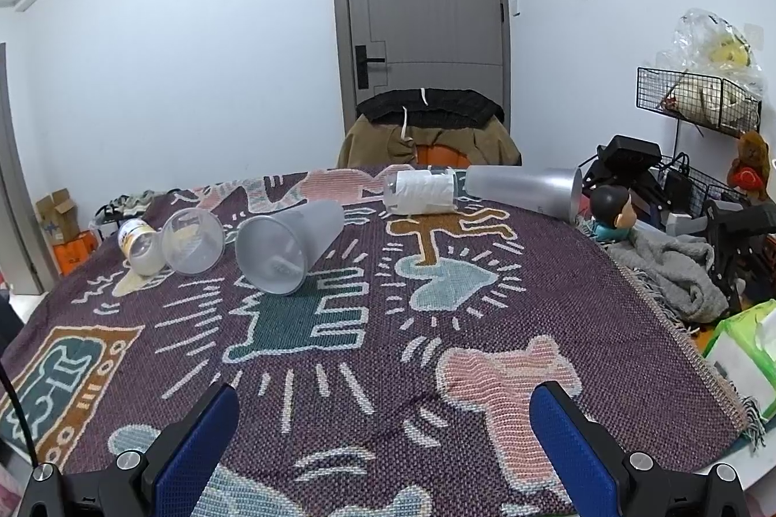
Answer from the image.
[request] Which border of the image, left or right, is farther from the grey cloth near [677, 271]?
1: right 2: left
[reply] 2
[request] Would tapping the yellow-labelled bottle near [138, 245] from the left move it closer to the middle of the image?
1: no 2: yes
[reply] 2
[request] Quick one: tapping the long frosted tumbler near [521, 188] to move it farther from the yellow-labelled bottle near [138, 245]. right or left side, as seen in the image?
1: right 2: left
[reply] 2
